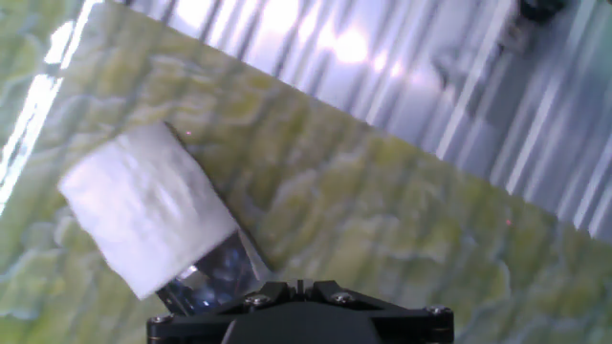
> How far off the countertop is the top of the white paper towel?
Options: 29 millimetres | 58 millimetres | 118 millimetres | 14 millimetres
118 millimetres
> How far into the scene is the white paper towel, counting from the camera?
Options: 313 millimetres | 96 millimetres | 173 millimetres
313 millimetres
